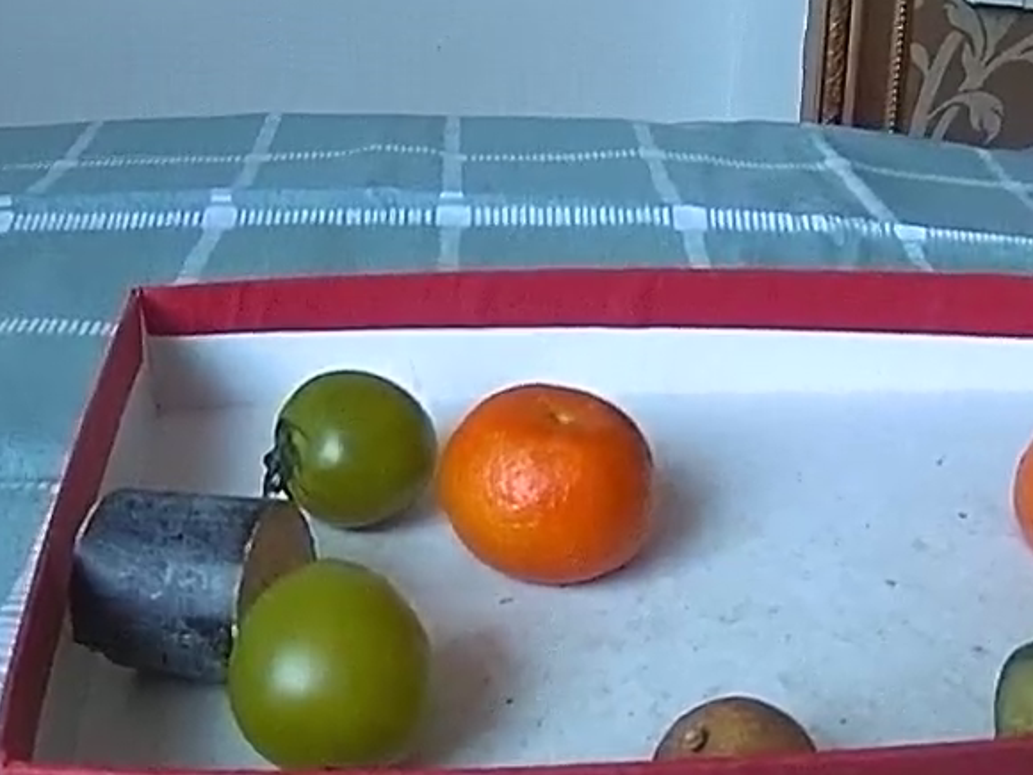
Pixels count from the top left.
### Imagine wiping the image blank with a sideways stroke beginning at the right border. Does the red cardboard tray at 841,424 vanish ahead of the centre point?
Yes

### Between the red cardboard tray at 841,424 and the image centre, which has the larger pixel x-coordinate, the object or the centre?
The object

